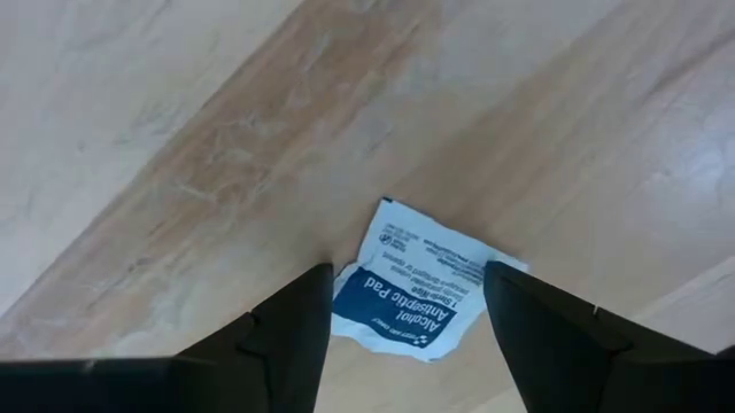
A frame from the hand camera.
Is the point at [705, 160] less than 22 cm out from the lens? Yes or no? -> Yes.
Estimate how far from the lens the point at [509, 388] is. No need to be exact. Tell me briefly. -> 14 cm, roughly.
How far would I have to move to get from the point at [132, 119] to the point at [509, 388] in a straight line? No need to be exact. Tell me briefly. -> Looks like 15 cm.
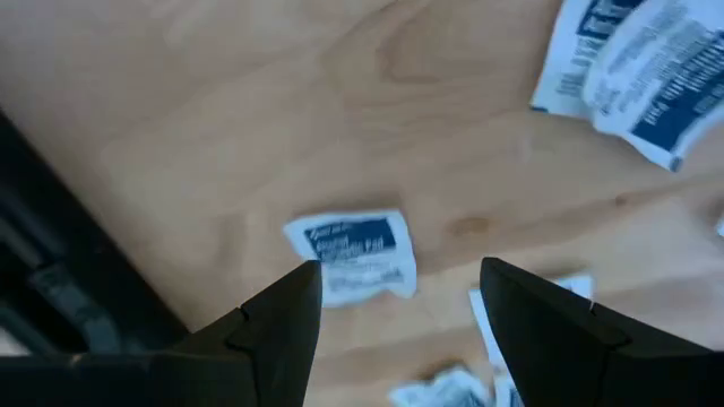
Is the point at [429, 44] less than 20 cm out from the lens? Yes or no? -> Yes.
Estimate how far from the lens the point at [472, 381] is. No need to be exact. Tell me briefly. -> 20 cm, roughly.
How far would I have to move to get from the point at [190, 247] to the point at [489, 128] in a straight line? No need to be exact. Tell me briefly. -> Looks like 14 cm.
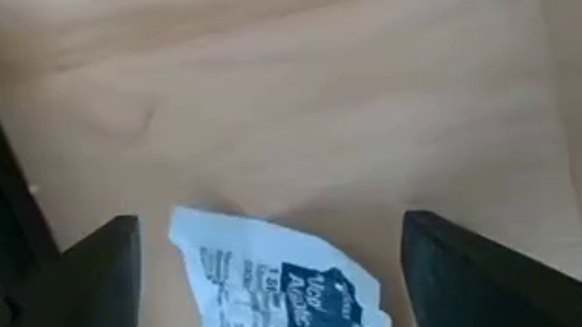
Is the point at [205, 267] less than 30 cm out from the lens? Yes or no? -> Yes.
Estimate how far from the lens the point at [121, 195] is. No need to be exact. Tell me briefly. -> 14 cm, roughly.
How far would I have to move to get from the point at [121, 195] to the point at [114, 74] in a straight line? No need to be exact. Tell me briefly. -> Looks like 3 cm.
